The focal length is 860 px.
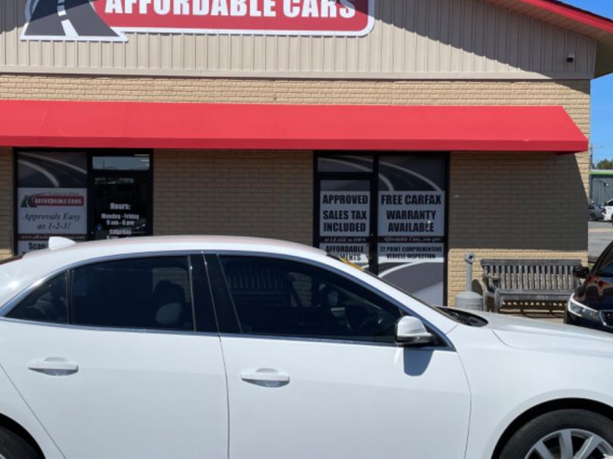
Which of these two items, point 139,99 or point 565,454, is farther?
point 139,99

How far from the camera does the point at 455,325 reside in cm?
433

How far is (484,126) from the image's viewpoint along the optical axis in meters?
12.2

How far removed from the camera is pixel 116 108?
1188 centimetres

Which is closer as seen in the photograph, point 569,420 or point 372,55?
point 569,420

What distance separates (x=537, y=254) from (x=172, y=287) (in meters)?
9.80

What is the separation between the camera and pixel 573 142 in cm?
1187

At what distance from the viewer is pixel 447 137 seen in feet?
38.8

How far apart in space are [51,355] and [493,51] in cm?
1031

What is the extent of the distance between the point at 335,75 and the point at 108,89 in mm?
3275

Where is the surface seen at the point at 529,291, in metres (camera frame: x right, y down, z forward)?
(3.08, 0.86, 12.32)

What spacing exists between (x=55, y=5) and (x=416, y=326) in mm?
9669

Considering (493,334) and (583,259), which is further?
(583,259)

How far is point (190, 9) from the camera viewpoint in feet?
40.6

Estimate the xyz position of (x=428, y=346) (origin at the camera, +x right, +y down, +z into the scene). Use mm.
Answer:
(580, 565, 4206)

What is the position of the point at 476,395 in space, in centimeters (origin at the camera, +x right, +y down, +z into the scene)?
(80, 79, 416)

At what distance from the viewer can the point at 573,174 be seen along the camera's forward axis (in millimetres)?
13132

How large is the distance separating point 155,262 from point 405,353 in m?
1.29

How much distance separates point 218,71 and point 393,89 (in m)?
2.56

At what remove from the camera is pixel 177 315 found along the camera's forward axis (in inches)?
162

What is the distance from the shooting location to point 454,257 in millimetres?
13010
